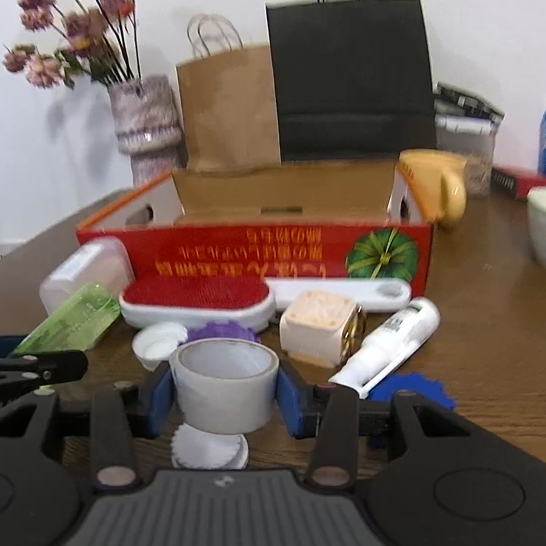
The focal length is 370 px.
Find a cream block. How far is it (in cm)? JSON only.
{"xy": [317, 327], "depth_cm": 22.1}
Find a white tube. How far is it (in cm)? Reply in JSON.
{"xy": [391, 341], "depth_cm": 20.5}
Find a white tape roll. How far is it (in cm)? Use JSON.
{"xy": [224, 382], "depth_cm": 11.2}
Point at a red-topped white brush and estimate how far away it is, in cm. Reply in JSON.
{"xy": [195, 304], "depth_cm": 27.6}
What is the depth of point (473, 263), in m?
0.310
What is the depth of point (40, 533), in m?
0.038
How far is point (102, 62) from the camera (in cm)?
57.8
